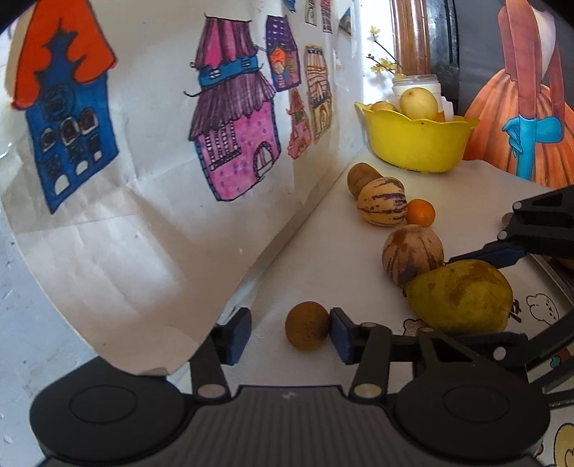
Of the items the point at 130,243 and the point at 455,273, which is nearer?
the point at 130,243

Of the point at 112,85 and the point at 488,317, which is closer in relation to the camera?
the point at 112,85

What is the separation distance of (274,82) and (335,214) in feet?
0.52

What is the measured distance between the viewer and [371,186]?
0.813ft

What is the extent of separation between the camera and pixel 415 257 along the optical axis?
16.8 centimetres

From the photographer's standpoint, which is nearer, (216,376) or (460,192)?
(216,376)

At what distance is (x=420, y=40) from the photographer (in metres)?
0.35

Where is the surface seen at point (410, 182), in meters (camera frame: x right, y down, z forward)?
(0.178, -0.097, 0.352)

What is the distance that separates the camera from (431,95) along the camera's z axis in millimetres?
282

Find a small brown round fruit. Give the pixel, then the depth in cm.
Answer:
[307, 325], 14.4 cm

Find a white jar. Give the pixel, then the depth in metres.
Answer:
(416,81), 0.308 metres

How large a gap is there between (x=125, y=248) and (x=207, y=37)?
0.363 feet

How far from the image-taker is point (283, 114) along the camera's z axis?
7.01 inches

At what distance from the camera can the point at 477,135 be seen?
58.7 centimetres

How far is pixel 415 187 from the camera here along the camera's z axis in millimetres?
338

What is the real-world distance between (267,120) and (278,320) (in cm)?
13.5

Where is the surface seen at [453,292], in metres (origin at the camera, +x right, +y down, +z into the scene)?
(0.093, 0.025, 0.129)

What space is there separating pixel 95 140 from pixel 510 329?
0.27 m

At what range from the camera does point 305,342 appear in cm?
14.3
